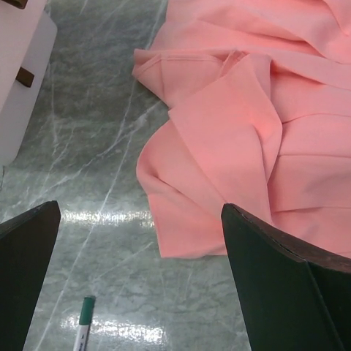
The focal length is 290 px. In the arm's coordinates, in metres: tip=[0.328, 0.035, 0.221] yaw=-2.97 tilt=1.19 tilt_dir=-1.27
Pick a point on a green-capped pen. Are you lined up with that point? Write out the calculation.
Green-capped pen: at (83, 315)
Where the gripper would land if it went straight down: (199, 237)
Gap right in the image ≈ -0.149 m
Gap up in the image ≈ -0.090 m
Image right, in the arm's axes = (cos(yaw), sin(yaw)) = (cos(-2.97), sin(-2.97)) = (-0.985, -0.171)
Image up, in the arm's axes = (-sin(yaw), cos(yaw)) = (0.171, -0.985)
Move = gap right * image right + gap up * image up = -0.149 * (-0.985, -0.171) + (-0.090) * (0.171, -0.985) = (0.131, 0.114) m
Target = tip + move = (0.328, 0.035) + (0.131, 0.114) = (0.459, 0.149) m
Length of the move = sqrt(0.131^2 + 0.114^2) = 0.174 m
Lined up (within 0.02 m)? 0.174 >= 0.02, so no
